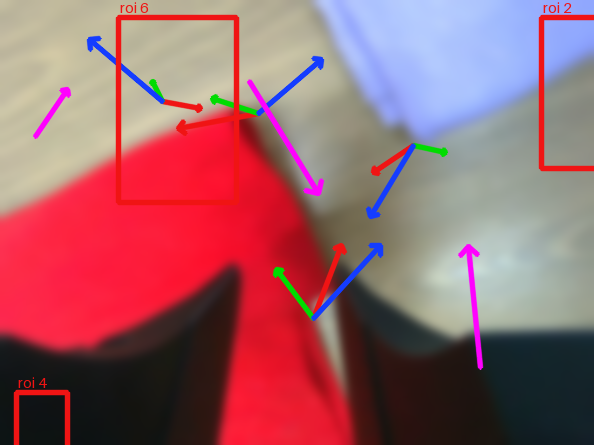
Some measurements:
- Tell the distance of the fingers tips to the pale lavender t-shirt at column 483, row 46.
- 10.7cm
